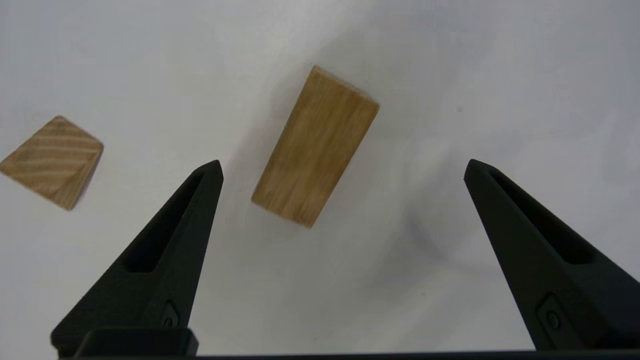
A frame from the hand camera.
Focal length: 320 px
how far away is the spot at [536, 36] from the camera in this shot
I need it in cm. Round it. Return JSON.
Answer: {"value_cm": 14}
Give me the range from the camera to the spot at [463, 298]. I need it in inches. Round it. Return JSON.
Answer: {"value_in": 7}
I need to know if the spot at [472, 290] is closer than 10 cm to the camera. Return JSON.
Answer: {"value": false}
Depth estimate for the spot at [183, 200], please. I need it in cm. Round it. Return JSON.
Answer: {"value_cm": 10}
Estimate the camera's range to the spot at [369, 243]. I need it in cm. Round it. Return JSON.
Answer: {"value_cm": 18}
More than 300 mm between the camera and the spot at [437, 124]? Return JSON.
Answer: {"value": false}
